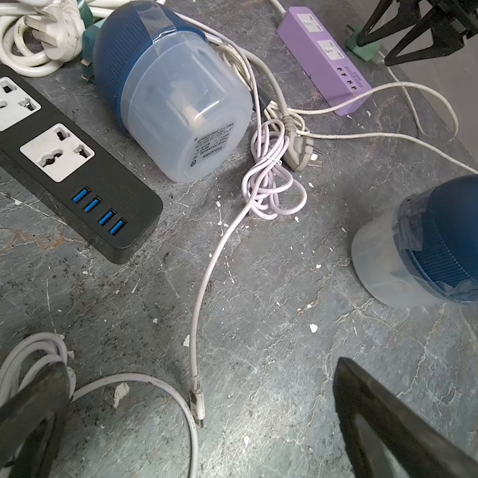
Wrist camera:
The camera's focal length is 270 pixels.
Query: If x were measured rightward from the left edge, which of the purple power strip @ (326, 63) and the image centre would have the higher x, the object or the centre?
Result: the object
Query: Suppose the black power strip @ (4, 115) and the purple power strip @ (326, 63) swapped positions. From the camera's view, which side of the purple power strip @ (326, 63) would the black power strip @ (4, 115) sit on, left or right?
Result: right
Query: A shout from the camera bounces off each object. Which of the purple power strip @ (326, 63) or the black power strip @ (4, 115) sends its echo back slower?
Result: the purple power strip
